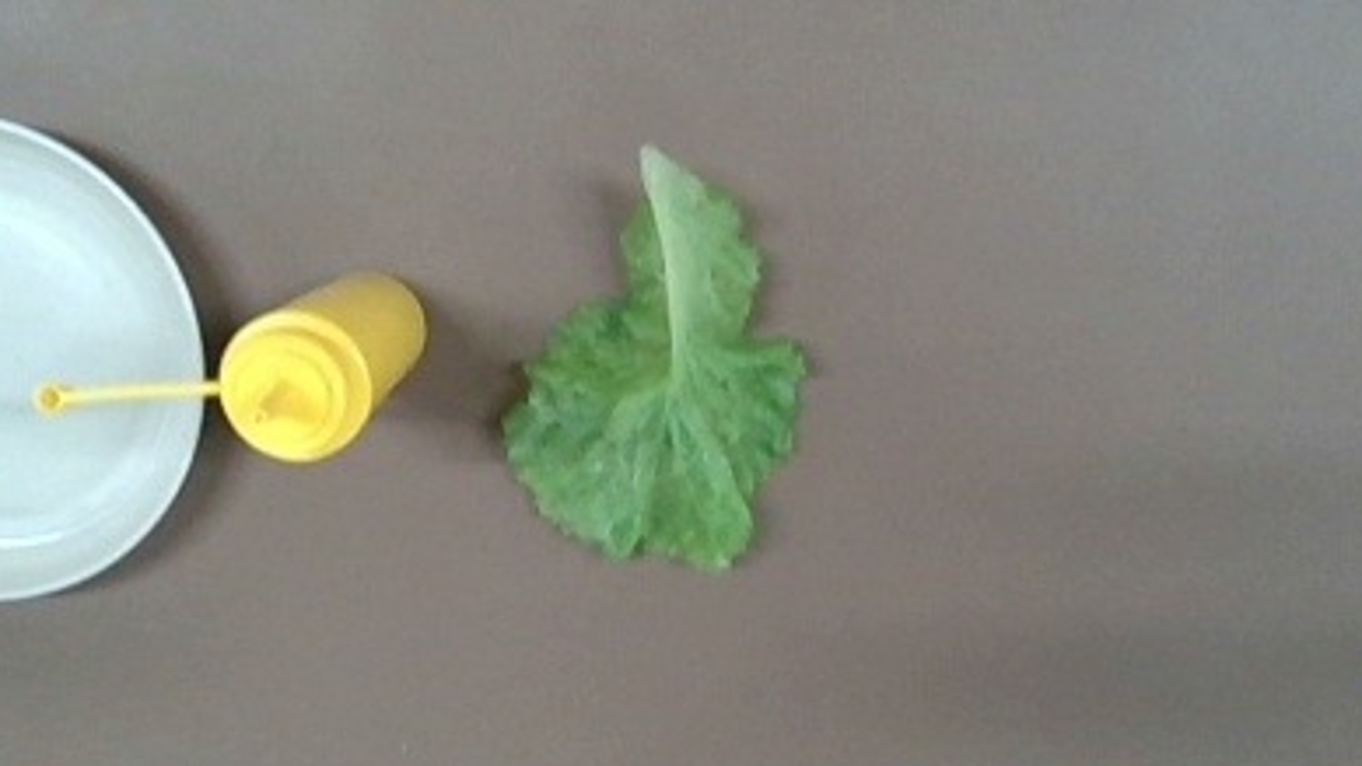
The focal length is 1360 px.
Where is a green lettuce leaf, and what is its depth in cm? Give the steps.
Pixel: (652, 421)
Edge pixels: (592, 542), (750, 246)
Size in the image = √((750 − 592)² + (542 − 246)²) = 336 px
Physical size ≈ 13.8 cm
Depth = focal length × physical size ÷ size in the image = 1360 × 13.8 ÷ 336 = 55.9 cm
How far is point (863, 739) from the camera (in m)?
0.593
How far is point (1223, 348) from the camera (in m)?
0.556
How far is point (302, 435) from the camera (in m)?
0.416
